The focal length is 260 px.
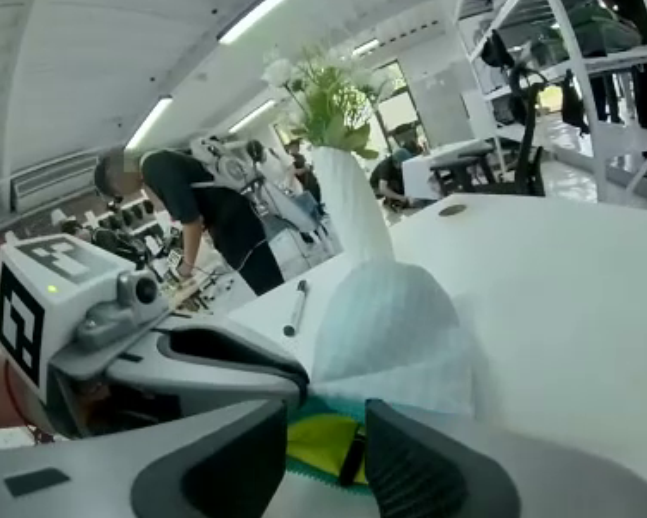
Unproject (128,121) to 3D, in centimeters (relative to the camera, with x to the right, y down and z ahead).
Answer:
(-280.0, -202.1, 303.0)

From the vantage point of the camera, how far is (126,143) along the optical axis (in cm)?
308.4

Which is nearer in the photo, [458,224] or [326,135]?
[326,135]

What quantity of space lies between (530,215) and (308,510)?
46.4cm

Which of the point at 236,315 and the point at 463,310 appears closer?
the point at 463,310

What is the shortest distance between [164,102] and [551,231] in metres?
3.683

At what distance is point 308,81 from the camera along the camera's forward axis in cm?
29.6

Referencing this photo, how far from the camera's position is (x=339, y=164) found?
32.2 centimetres

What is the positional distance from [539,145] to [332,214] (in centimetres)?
155.0

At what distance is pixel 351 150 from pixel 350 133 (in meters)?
0.023

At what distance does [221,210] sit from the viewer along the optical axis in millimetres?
1191

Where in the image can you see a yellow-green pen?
(314,450)

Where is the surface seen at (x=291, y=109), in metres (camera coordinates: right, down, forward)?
(-0.043, -0.202, 0.326)

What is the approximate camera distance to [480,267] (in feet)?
0.965

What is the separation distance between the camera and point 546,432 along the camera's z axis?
11.1 centimetres

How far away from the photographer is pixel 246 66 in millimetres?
3376

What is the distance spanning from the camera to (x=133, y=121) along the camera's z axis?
10.184 ft

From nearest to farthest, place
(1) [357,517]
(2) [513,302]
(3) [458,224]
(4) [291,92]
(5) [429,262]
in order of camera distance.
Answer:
(1) [357,517] < (2) [513,302] < (4) [291,92] < (5) [429,262] < (3) [458,224]
